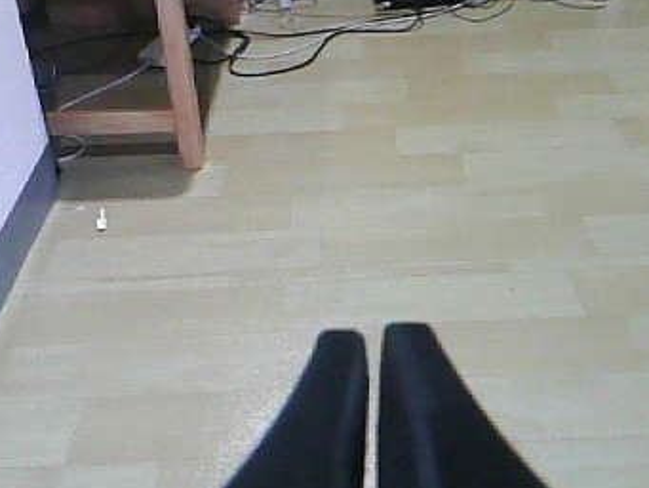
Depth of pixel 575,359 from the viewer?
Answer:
About 138 centimetres from the camera.
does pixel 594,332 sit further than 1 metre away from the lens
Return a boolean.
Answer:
True
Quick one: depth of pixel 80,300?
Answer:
Roughly 156 centimetres from the viewpoint.
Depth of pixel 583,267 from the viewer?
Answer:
Looks like 155 centimetres.
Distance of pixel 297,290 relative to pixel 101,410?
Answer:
I'd say 36 centimetres.
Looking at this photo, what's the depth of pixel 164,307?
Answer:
It's about 154 centimetres away.
